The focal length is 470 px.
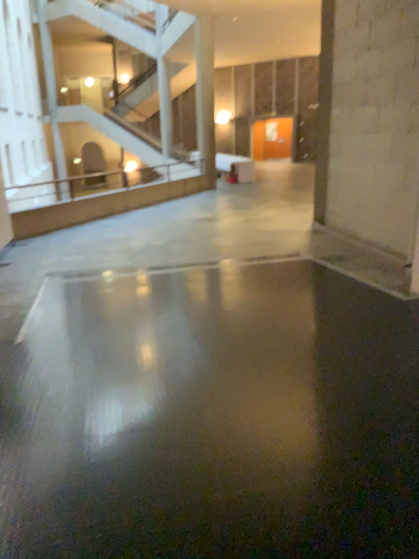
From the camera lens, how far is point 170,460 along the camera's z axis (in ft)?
7.47

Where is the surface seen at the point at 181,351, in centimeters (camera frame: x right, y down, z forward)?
(-21, 59, 354)

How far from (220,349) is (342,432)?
1278 millimetres

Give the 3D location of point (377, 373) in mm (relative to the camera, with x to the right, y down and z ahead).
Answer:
(1084, 641, 3018)

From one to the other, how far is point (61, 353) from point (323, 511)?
7.76 ft

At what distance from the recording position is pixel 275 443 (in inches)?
93.1

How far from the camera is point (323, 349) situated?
3.42 m

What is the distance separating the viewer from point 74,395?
2.94 metres

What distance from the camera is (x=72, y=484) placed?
214 centimetres

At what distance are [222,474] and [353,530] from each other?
0.61 meters

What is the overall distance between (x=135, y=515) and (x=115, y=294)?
123 inches

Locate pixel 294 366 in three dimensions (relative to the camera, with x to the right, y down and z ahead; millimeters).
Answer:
(583, 633, 3189)

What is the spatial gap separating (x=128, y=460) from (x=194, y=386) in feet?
2.60

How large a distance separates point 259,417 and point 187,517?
816 mm

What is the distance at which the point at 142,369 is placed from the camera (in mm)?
3283

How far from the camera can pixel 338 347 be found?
3.43 metres

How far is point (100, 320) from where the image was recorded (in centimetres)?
425

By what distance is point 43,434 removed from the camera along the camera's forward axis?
2539 millimetres
